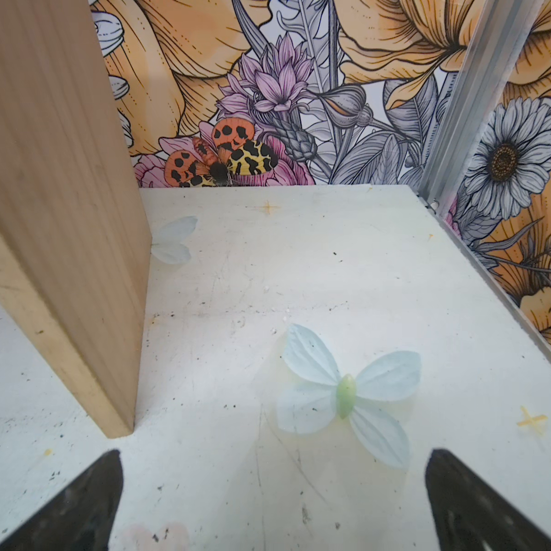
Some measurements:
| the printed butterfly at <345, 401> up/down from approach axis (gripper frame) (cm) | 7.1 down |
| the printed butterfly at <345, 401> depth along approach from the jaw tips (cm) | 9.6 |
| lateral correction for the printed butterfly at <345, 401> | right |
